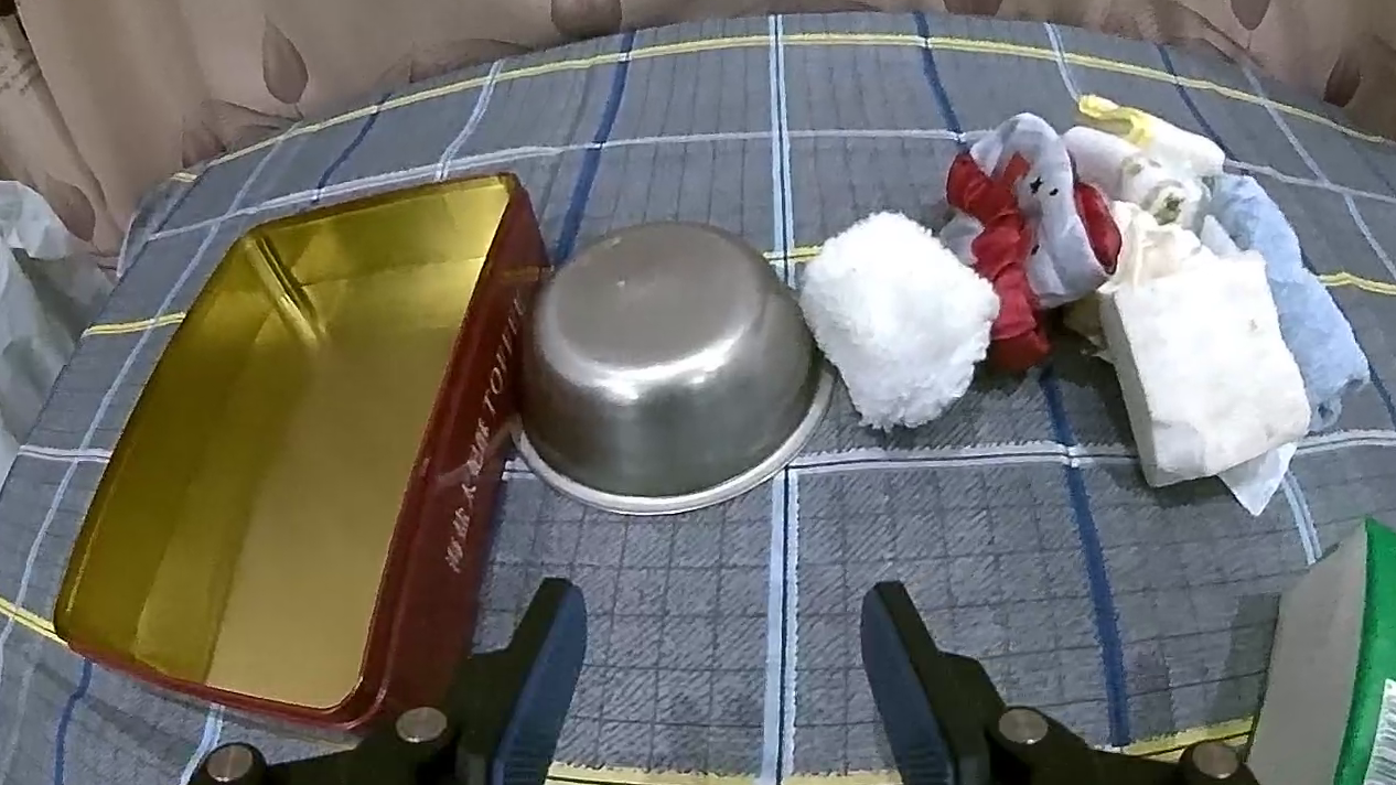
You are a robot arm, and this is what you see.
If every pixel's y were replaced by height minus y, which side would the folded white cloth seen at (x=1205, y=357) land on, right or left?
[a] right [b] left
[a]
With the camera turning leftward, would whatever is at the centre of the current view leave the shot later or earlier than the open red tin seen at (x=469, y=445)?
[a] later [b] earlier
[b]
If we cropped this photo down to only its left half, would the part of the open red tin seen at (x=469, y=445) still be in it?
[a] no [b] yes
[b]
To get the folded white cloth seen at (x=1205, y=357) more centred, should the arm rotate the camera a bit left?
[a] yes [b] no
[b]
